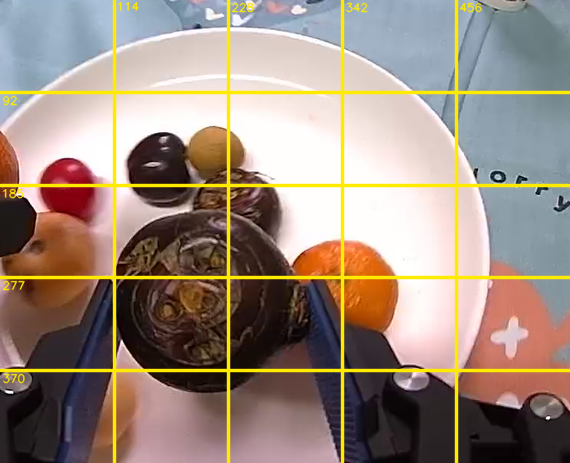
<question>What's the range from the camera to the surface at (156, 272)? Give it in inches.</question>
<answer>4.2 inches</answer>
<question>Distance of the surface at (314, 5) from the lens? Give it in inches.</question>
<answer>12.9 inches</answer>
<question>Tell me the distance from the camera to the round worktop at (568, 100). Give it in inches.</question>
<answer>10.7 inches</answer>
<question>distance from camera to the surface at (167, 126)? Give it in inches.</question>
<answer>10.2 inches</answer>
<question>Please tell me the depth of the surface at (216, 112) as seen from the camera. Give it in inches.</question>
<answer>10.3 inches</answer>
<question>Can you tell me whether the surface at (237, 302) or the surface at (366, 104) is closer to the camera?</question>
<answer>The surface at (237, 302)</answer>
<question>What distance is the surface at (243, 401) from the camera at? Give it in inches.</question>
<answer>7.3 inches</answer>
